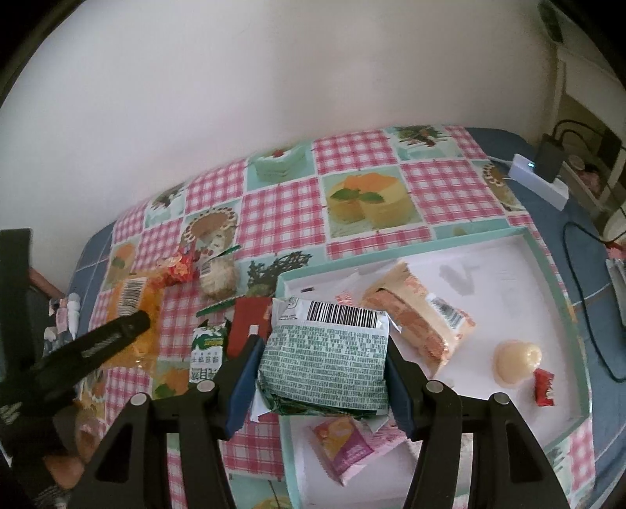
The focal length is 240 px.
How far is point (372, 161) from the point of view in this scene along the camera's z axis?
1.058ft

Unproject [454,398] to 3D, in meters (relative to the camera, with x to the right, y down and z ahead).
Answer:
(0.048, 0.043, 0.066)

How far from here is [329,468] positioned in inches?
5.36

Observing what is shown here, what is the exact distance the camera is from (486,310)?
192 mm

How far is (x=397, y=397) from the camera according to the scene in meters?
0.080

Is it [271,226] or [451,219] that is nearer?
[451,219]

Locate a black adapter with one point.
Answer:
(550, 159)

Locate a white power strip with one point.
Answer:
[540,184]

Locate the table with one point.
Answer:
(548, 219)

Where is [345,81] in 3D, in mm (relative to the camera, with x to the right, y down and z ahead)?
(46, -321, 299)

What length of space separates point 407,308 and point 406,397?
0.111m

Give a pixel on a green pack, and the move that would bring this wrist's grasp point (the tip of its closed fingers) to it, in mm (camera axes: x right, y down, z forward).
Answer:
(325,360), offset (2, -2, -34)

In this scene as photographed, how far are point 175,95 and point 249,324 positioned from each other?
1.367 feet

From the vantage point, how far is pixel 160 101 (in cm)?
28.1

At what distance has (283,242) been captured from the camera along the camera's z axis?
290 mm

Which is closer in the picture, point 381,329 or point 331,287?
point 381,329

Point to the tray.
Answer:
[508,293]

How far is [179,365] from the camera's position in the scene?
23.8cm

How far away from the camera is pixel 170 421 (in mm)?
58

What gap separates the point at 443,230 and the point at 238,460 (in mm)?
329

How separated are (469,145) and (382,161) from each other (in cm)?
17.1

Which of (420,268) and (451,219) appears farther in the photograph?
(451,219)
